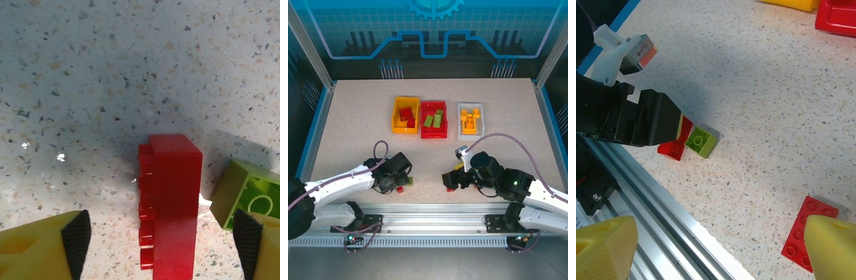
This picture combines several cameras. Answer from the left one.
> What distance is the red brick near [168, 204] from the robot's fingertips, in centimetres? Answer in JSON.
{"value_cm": 0.8}
